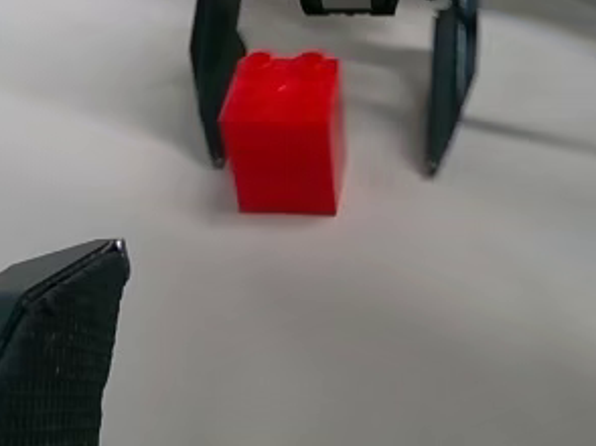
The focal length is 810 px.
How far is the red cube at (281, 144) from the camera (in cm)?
24.0
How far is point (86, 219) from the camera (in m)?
0.245
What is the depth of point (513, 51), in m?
0.309
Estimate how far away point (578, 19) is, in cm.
32.8
